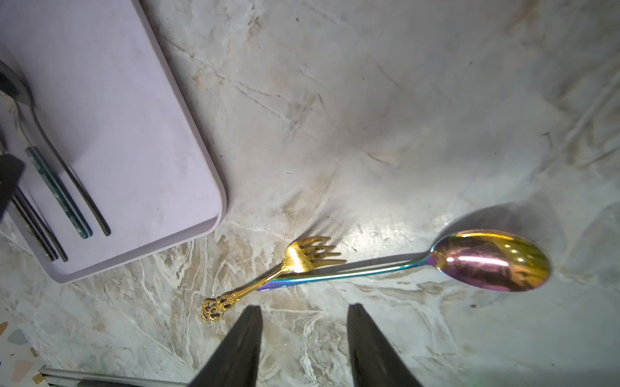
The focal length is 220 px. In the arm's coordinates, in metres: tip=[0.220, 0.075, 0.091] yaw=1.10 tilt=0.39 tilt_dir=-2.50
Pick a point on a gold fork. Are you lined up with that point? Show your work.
Gold fork: pixel (304, 254)
Where the gripper would land: (344, 233)
Gap right in the image ≈ -0.031 m
Gap up in the image ≈ -0.023 m
Image right, in the arm's axes = (cos(yaw), sin(yaw)) = (cos(1.10), sin(1.10)) = (0.454, 0.891)
Image up, in the arm's axes = (-sin(yaw), cos(yaw)) = (-0.891, 0.454)
Move = gap right × image right + gap up × image up = -0.031 × (0.454, 0.891) + (-0.023) × (-0.891, 0.454) = (0.006, -0.038) m
Goal = tip + move = (0.220, 0.075) + (0.006, -0.038) = (0.226, 0.037) m
Distance to move = √(0.006² + (-0.038)²) = 0.038 m
Lined up (within 0.02 m)? 0.038 ≥ 0.02, so no
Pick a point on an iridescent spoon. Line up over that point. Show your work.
Iridescent spoon: pixel (491, 260)
Where the gripper would land: (344, 233)
Gap right in the image ≈ 0.087 m
Gap up in the image ≈ 0.008 m, ignoring height (the point only appears below the landing spot because of the viewpoint)
Image right, in the arm's axes = (cos(yaw), sin(yaw)) = (cos(1.10), sin(1.10)) = (0.454, 0.891)
Image up, in the arm's axes = (-sin(yaw), cos(yaw)) = (-0.891, 0.454)
Move = gap right × image right + gap up × image up = 0.087 × (0.454, 0.891) + 0.008 × (-0.891, 0.454) = (0.032, 0.081) m
Goal = tip + move = (0.220, 0.075) + (0.032, 0.081) = (0.252, 0.156) m
Distance to move = √(0.032² + 0.081²) = 0.087 m
Lined up already (within 0.02 m)? 0.087 ≥ 0.02, so no
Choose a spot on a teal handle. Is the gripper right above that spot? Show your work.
Teal handle: pixel (55, 184)
Where the gripper would land: (344, 233)
Gap right in the image ≈ -0.346 m
Gap up in the image ≈ 0.008 m
Image right, in the arm's axes = (cos(yaw), sin(yaw)) = (cos(1.10), sin(1.10)) = (0.454, 0.891)
Image up, in the arm's axes = (-sin(yaw), cos(yaw)) = (-0.891, 0.454)
Move = gap right × image right + gap up × image up = -0.346 × (0.454, 0.891) + 0.008 × (-0.891, 0.454) = (-0.164, -0.305) m
Goal = tip + move = (0.220, 0.075) + (-0.164, -0.305) = (0.056, -0.230) m
Distance to move = √((-0.164)² + (-0.305)²) = 0.346 m
Lined up (within 0.02 m)? 0.346 ≥ 0.02, so no
